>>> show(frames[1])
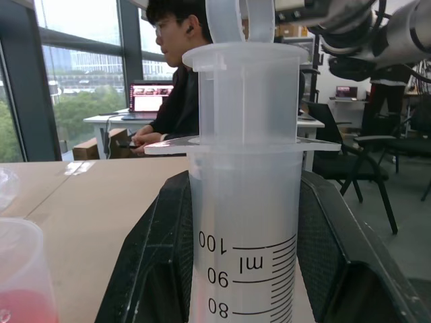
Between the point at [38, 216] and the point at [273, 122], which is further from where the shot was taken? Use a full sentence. Of the pair the point at [273, 122] and the point at [38, 216], the one farther out is the point at [38, 216].
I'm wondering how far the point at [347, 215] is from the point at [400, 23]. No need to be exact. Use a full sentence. The distance of the point at [400, 23] from the point at [347, 215] is about 349 millimetres.
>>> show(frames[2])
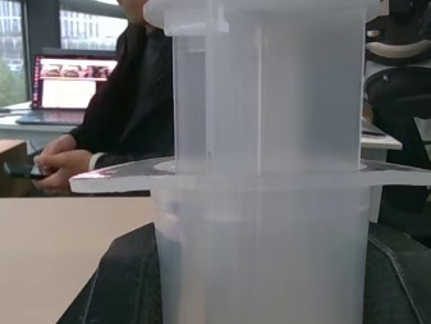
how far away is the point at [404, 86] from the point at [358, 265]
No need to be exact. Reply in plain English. Straight-line distance, the point at [358, 265] to the point at [404, 86]: 287 millimetres.
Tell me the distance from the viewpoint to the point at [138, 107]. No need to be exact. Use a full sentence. Along the camera's viewing axis, the point at [138, 107] is 994 millimetres out.
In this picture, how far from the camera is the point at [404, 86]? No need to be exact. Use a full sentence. The camera is separated from the point at [404, 86] by 340 millimetres.
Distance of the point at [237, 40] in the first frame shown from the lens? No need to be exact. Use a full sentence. As far as I can tell, the point at [237, 40] in the first frame shown is 81 millimetres from the camera.
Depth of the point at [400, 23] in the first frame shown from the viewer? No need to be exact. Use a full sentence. The point at [400, 23] in the first frame shown has a depth from the camera of 306 millimetres.
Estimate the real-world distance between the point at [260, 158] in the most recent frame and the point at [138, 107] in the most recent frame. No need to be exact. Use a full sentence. Going straight from the point at [260, 158] in the most recent frame to the point at [138, 107] in the most recent frame covers 938 millimetres.
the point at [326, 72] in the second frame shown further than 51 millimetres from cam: Yep
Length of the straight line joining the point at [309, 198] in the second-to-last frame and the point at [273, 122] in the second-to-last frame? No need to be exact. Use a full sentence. The distance from the point at [309, 198] in the second-to-last frame to the point at [273, 122] in the second-to-last frame is 25 millimetres.
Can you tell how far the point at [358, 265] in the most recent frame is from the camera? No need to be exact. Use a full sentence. The distance from the camera to the point at [358, 265] in the most recent frame comes out to 80 millimetres.
